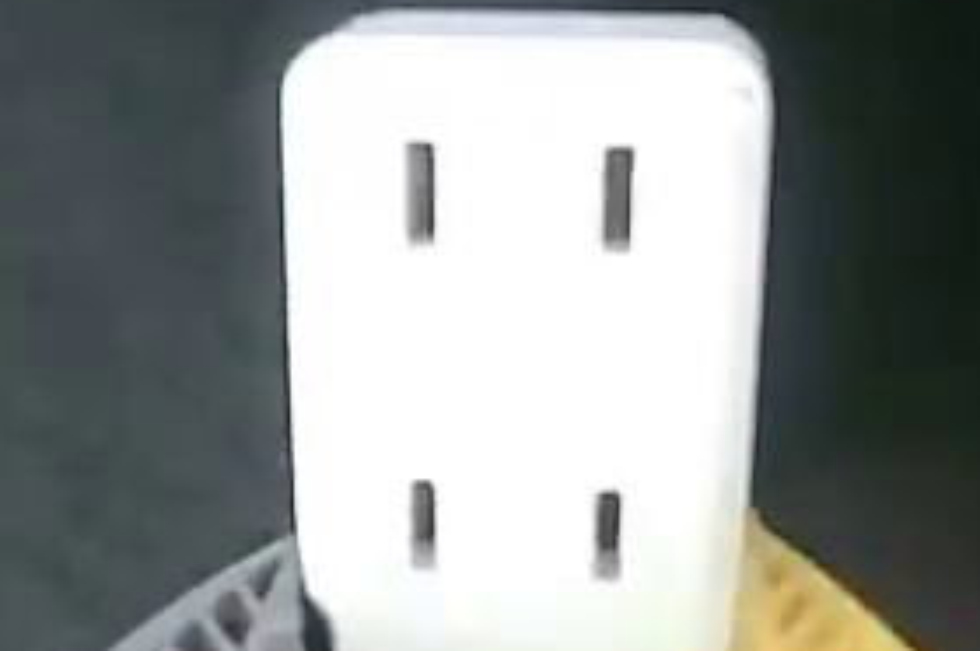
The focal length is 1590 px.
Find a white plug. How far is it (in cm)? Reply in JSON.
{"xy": [519, 190], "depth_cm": 10.4}
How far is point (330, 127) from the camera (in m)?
0.10
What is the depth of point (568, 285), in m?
0.10
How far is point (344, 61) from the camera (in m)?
0.10
